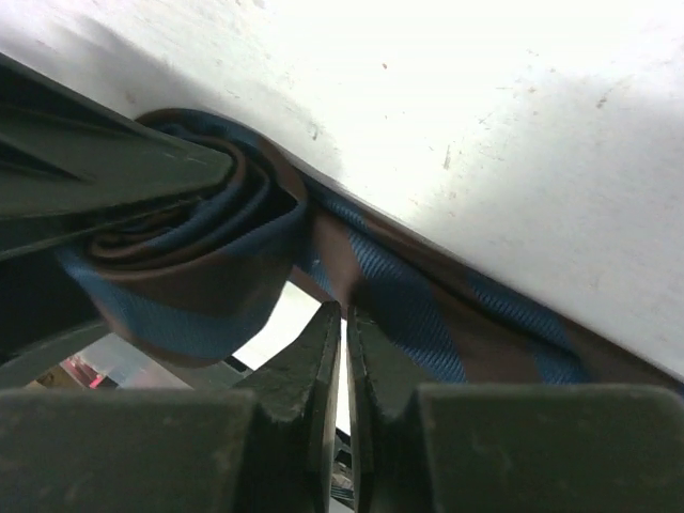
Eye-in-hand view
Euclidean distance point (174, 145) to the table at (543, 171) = 4 inches
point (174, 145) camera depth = 5 inches
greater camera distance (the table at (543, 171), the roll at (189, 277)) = The roll
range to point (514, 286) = 5 inches
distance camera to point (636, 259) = 4 inches
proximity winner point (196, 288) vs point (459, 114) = Point (459, 114)
